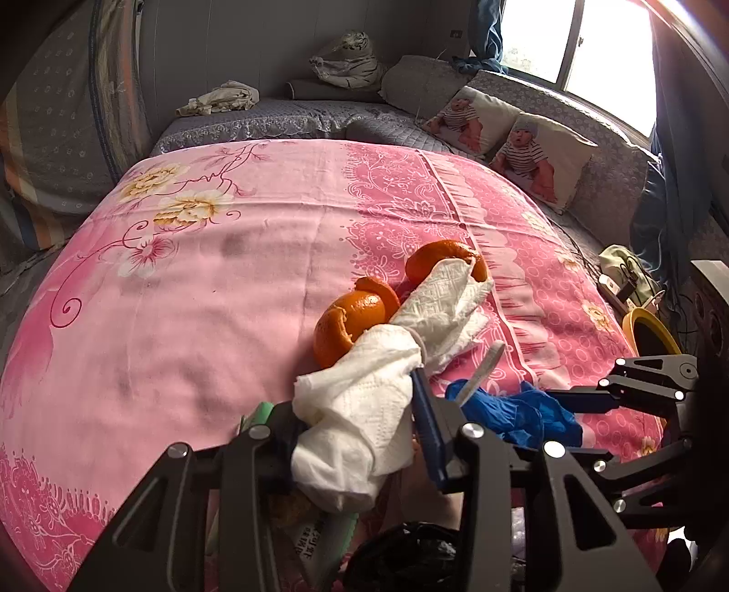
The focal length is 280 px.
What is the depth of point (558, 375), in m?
0.185
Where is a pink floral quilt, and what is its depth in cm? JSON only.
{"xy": [178, 311], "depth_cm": 17.4}
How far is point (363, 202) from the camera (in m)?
0.299
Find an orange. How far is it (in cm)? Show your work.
Location: (368, 307)
Opposite edges: (314, 354), (388, 285)
Size in pixels = √((388 − 314)² + (354 − 285)²) = 101 px
Physical size ≈ 6.4 cm
Distance from the camera = focal length × physical size / size in pixels = 280 × 6.4 / 101 = 17.7 cm
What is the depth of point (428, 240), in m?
0.266
